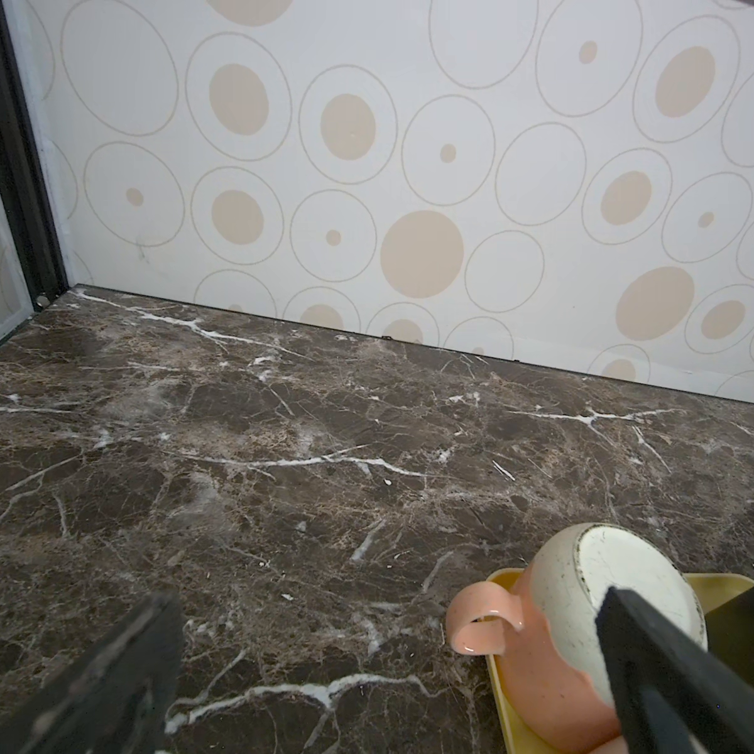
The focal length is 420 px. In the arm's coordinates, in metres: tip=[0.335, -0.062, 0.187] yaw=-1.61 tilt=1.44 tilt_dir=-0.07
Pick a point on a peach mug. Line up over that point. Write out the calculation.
Peach mug: at (563, 627)
Spot straight below the gripper: below the image
Gap right in the image: about 0.111 m
Gap up in the image: about 0.057 m
Image right, in the arm's axes = (cos(yaw), sin(yaw)) = (cos(-1.61), sin(-1.61)) = (-0.039, -0.999)
Image up, in the arm's axes = (-sin(yaw), cos(yaw)) = (0.999, -0.039)
Move = gap right * image right + gap up * image up = 0.111 * (-0.039, -0.999) + 0.057 * (0.999, -0.039) = (0.053, -0.113) m
New position = tip + move = (0.335, -0.062) + (0.053, -0.113) = (0.388, -0.175) m
Length of the move = sqrt(0.053^2 + (-0.113)^2) = 0.125 m
Lined up already (within 0.02 m)? 0.125 >= 0.02, so no
